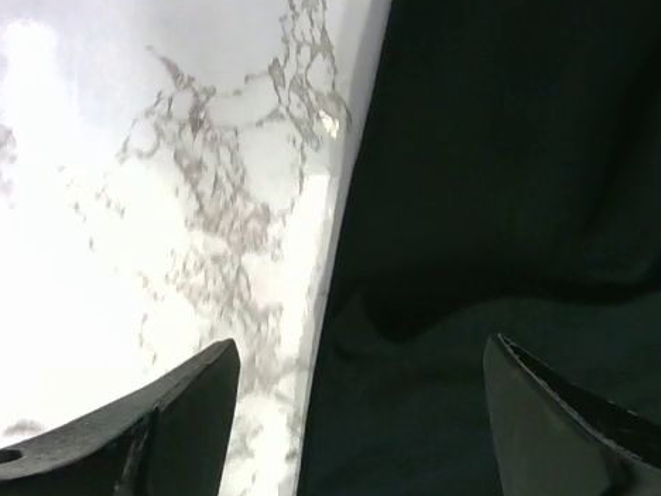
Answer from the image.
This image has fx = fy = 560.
In terms of distance from the camera, by what margin does the spot at pixel column 109, row 318 exceed the spot at pixel column 213, row 475, in centimetres? Digits only.

8.2

In terms of distance from the camera, by what margin does the spot at pixel column 401, row 349 exceed the spot at pixel column 173, row 9, in centimetres? Digits only.

7.1

In terms of distance from the camera, by what margin does the spot at pixel column 499, row 283 exceed the spot at pixel column 245, row 69, in centimetres? Digits only.

5.1

Depth estimate for the spot at pixel column 92, row 479, please. Report lengths in centimetres. Digits only.

7.0

What's the 3D distance the spot at pixel column 245, row 69 to the spot at pixel column 173, row 9, in centimetres? Digits only.

2.6

